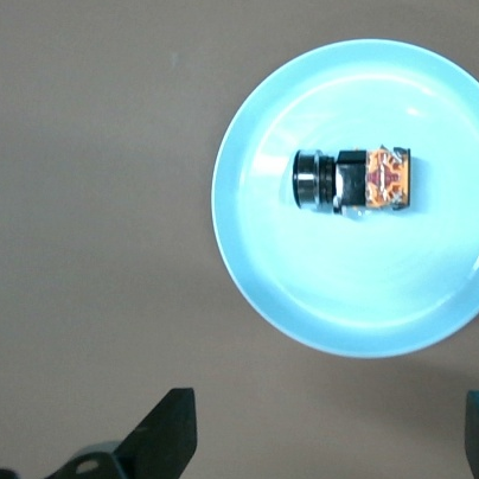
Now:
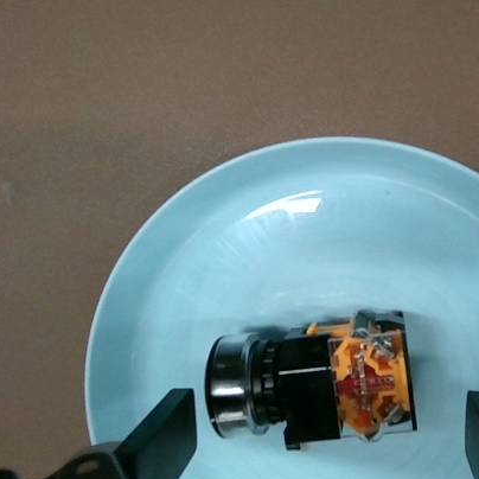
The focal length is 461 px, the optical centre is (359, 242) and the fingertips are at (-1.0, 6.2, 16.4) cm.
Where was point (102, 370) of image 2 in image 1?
[223, 172]
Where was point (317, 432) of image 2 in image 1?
[353, 200]
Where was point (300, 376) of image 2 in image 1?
[348, 168]
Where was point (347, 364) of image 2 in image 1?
[375, 164]
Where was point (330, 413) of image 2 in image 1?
[361, 191]
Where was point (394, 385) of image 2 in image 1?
[400, 180]
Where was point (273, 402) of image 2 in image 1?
[330, 189]
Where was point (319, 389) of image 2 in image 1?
[357, 176]
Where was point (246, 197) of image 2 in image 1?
[319, 74]
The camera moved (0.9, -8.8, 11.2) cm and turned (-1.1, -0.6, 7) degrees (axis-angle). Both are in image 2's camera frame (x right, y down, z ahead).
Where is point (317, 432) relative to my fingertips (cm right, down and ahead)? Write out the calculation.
Same point in image 1: (353, 200)
Lens distortion: small
Without the rotation = (353, 200) rotated by (1.1, 0.6, -7) degrees = (352, 192)
Disparity in y = 192 - 432 = -240 px
Pixels from centre = 192 - 242 = -50 px
Depth = (focal length * move down - pixels from centre * move ahead) / disparity = (461 * (-8.8) - (-50) * 11.2) / (-240) = (-4056.8 - (-560)) / (-240) = -3496.8 / (-240) = 14.6 cm
Right of the camera = (x - centre x) * depth / focal length = (317 - 359) * 14.6 / 461 = -1.3 cm
Down from the camera = (y - centre y) * depth / focal length = (432 - 242) * 14.6 / 461 = 6.0 cm
Offset = (right, down, depth) - fingertips = (-1.3, 6.0, 14.6) - (-1.0, 6.2, 16.4) = (-0.3, -0.2, -1.8) cm
Between the fingers? yes
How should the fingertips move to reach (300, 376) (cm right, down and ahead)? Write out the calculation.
Same point in image 1: (348, 168)
Lens distortion: small
Without the rotation = (348, 168) rotated by (1.1, 0.6, -7) degrees = (343, 161)
Disparity in y = 161 - 376 = -215 px
Pixels from centre = 161 - 242 = -81 px
Depth = (focal length * move down - pixels from centre * move ahead) / disparity = (461 * (-8.8) - (-81) * 11.2) / (-215) = (-4056.8 - (-907.2)) / (-215) = -3149.6 / (-215) = 14.6 cm
Right of the camera = (x - centre x) * depth / focal length = (300 - 359) * 14.6 / 461 = -1.9 cm
Down from the camera = (y - centre y) * depth / focal length = (376 - 242) * 14.6 / 461 = 4.2 cm
Offset = (right, down, depth) - fingertips = (-1.9, 4.2, 14.6) - (-1.0, 6.2, 16.4) = (-0.9, -2.0, -1.8) cm
Between the fingers? no
